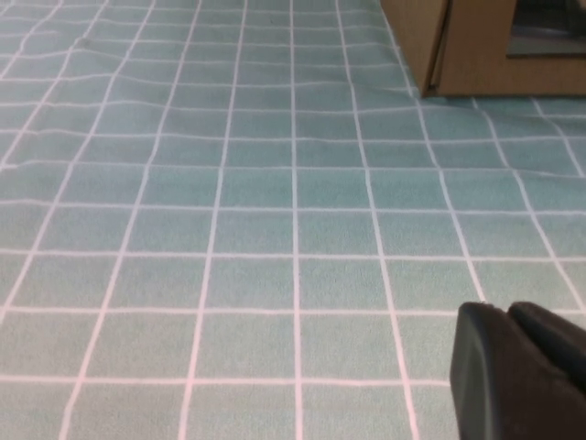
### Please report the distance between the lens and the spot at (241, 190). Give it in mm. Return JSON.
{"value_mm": 356}

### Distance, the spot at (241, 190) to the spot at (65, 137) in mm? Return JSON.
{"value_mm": 142}

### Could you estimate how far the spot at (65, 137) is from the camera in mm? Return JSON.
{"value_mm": 400}

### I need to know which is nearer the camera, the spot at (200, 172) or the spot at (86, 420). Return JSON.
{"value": "spot at (86, 420)"}

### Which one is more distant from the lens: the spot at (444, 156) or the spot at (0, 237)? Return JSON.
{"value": "spot at (444, 156)"}

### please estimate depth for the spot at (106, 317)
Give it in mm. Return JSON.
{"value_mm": 278}

